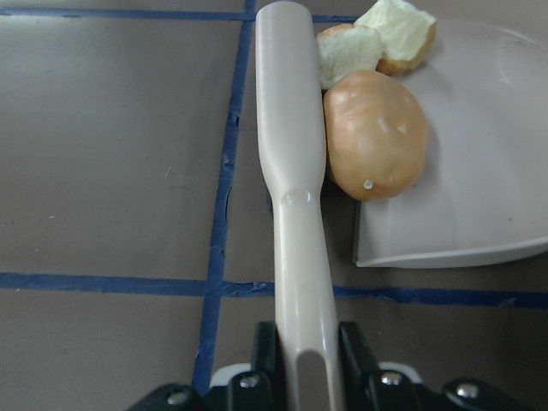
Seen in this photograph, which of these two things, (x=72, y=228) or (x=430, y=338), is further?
(x=72, y=228)

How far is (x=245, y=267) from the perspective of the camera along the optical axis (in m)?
0.248

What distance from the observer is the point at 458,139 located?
0.280 metres

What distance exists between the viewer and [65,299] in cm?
24.1

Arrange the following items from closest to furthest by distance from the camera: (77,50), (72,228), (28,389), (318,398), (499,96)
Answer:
(318,398) → (28,389) → (72,228) → (499,96) → (77,50)

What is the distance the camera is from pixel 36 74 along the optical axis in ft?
1.047

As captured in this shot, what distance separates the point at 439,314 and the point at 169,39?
0.962 ft

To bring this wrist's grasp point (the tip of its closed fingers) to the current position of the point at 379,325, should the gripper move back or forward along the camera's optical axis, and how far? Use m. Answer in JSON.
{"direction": "forward", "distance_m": 0.072}

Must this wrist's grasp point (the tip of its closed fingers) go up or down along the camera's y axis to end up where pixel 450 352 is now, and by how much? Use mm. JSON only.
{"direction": "down", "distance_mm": 25}

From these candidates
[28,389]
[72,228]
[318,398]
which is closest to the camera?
[318,398]

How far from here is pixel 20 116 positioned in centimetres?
30.1

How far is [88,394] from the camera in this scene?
218mm

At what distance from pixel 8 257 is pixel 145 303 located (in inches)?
3.81

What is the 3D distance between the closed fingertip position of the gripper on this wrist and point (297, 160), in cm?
8.9

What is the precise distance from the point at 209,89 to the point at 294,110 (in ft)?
0.392

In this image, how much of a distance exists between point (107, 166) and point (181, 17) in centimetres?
15.4

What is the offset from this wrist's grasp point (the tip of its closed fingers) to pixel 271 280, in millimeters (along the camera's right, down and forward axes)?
(-16, -12, 84)

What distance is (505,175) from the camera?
267 mm

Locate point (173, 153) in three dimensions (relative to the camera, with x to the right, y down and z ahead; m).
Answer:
(-0.074, -0.038, 0.284)

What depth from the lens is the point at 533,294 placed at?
0.781ft

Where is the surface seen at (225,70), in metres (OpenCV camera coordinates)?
(-0.040, -0.109, 0.316)

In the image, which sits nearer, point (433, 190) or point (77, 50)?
point (433, 190)

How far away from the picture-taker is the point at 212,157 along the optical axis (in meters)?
0.282

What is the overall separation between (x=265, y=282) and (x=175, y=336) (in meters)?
0.061

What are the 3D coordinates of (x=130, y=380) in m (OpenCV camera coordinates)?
(-0.081, 0.097, 0.221)

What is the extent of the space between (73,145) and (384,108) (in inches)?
8.63
